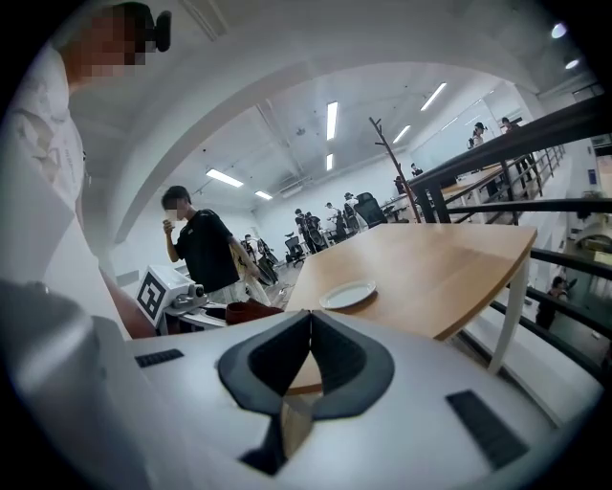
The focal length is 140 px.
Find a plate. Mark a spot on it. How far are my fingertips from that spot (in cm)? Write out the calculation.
Where the fingertips would meet: at (298, 313), depth ≈ 10.7 cm
Plate: at (348, 294), depth ≈ 39.4 cm
Ahead = object depth - fingertip depth = 39.4 - 10.7 = 28.7 cm
Right of the fingertips ≈ 12.3 cm
Down from the fingertips ≈ 8.8 cm
Distance = √(ahead² + right² + down²) = √(28.7² + 12.3² + 8.8²) = 32.4 cm
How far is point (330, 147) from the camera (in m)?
4.01
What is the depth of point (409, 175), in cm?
404.0
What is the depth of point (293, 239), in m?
4.70
